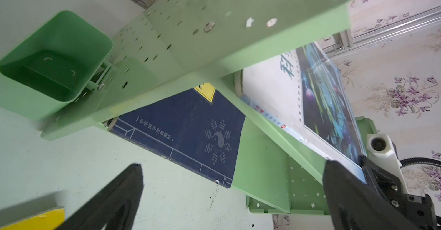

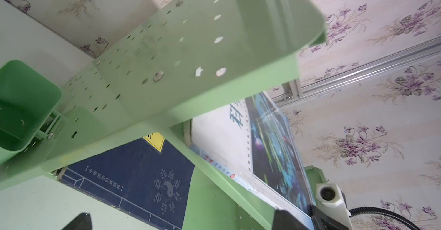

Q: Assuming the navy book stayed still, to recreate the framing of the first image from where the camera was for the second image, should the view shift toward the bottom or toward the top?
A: Toward the bottom.
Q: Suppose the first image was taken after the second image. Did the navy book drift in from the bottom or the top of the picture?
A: The bottom.
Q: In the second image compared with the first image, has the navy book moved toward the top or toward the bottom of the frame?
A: Toward the bottom.
